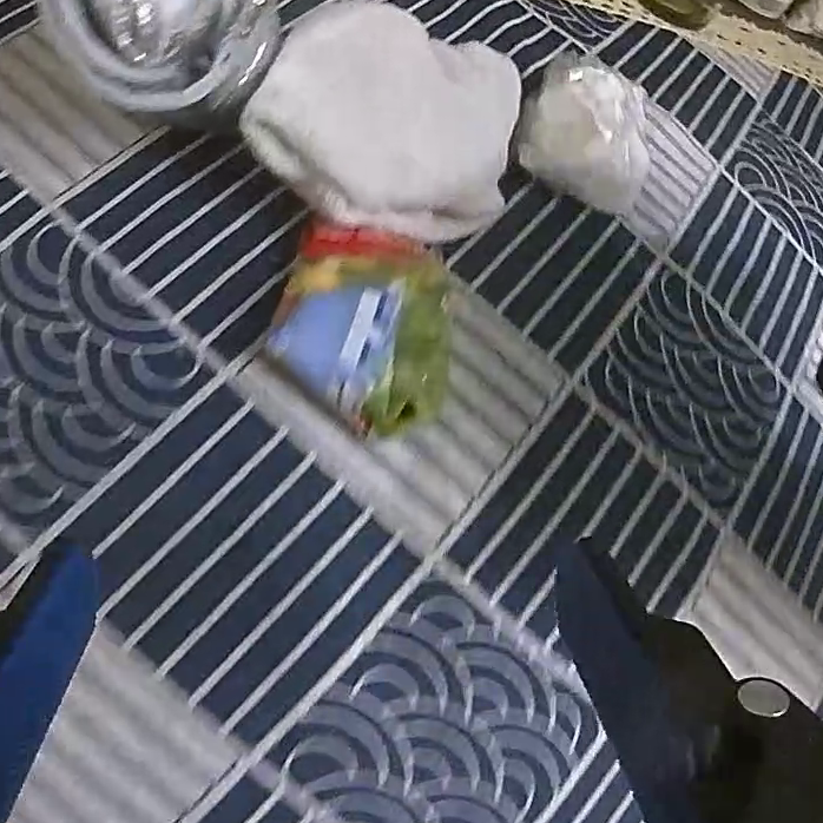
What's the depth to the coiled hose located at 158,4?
about 15cm
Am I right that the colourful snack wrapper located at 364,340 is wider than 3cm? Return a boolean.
true
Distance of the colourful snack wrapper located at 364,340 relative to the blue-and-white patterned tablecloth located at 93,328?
about 8cm
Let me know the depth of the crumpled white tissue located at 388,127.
about 19cm
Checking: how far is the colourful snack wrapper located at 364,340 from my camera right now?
about 19cm
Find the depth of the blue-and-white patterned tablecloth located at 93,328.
about 20cm
